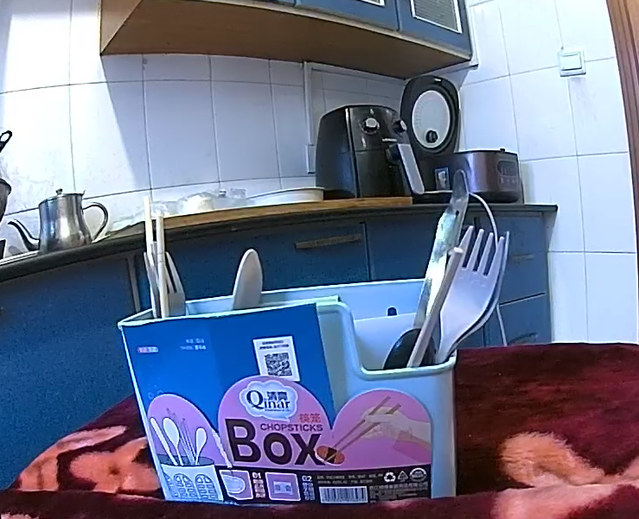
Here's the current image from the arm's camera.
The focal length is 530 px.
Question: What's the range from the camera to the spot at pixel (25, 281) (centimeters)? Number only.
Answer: 63.6

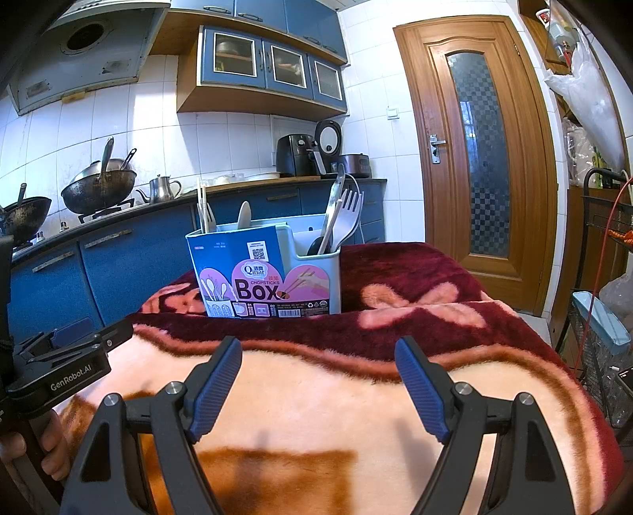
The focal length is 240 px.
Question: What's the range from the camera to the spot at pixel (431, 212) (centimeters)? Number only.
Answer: 133.2

